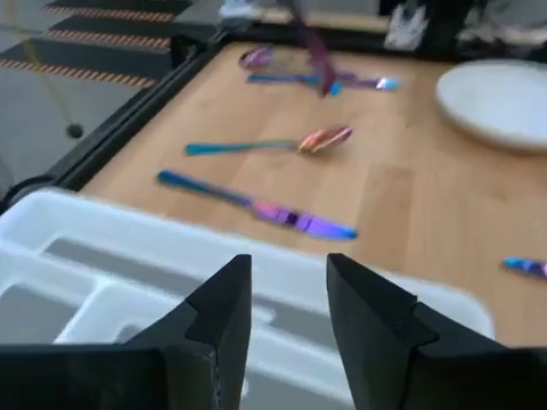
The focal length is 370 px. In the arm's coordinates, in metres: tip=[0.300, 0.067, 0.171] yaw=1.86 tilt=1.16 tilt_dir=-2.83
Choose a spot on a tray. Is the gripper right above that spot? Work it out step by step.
Tray: at (64, 289)
Where the gripper would land: below the picture
Error right in the picture ≈ -0.180 m
Error up in the picture ≈ 0.106 m
Picture right, in the arm's axes = (cos(yaw), sin(yaw)) = (cos(1.86), sin(1.86)) = (-0.285, 0.958)
Picture up, in the arm's axes = (-sin(yaw), cos(yaw)) = (-0.958, -0.285)
Move = error right × picture right + error up × picture up = -0.180 × (-0.285, 0.958) + 0.106 × (-0.958, -0.285) = (-0.050, -0.203) m
Goal = tip + move = (0.300, 0.067) + (-0.050, -0.203) = (0.250, -0.136) m
Length of the move = √((-0.050)² + (-0.203)²) = 0.209 m
Lined up (within 0.02 m)? 0.209 ≥ 0.02, so no
